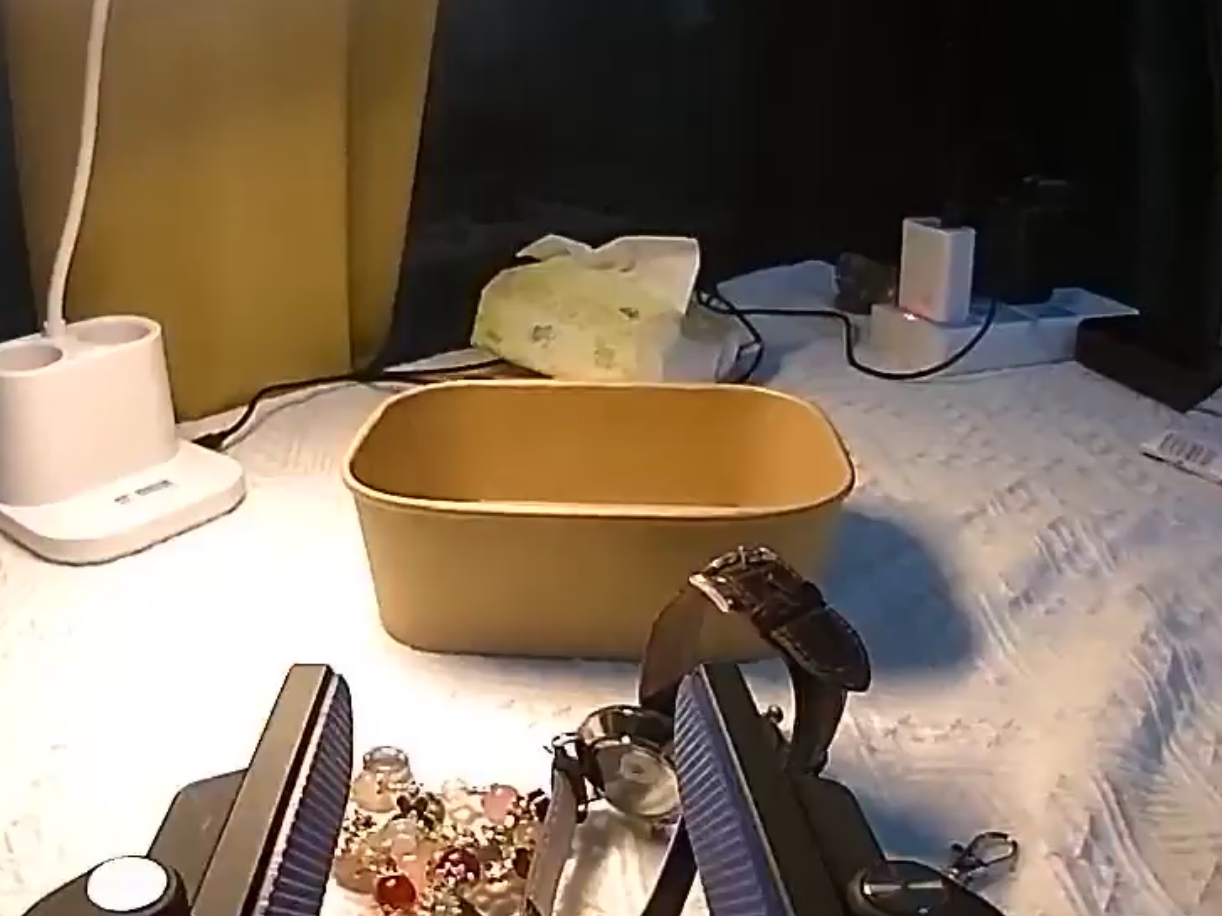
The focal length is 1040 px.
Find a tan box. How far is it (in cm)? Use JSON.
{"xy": [520, 513], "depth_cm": 29.9}
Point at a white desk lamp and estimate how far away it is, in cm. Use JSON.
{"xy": [89, 476], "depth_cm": 41.8}
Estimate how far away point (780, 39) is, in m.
1.186
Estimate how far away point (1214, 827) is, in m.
0.218
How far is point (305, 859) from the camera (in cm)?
8.9
